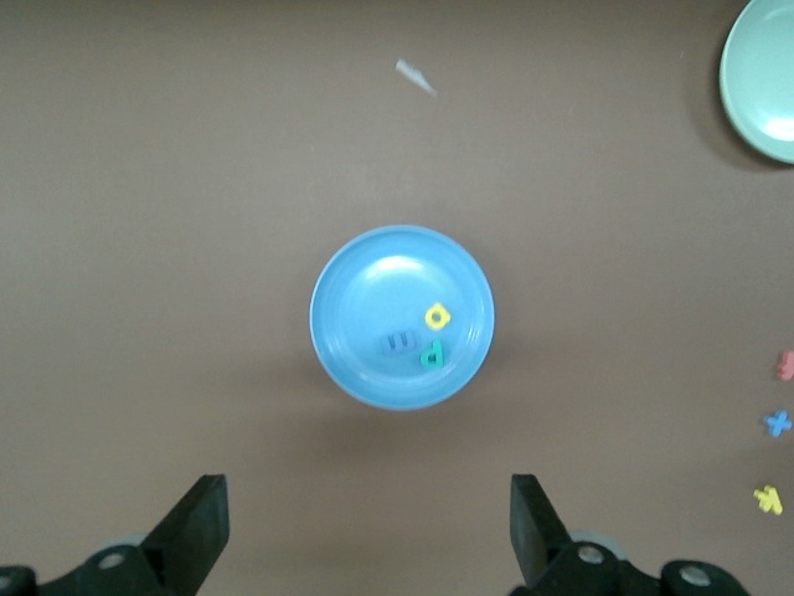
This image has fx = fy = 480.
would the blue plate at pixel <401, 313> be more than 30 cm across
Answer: Nope.
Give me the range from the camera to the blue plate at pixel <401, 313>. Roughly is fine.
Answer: About 53 cm.
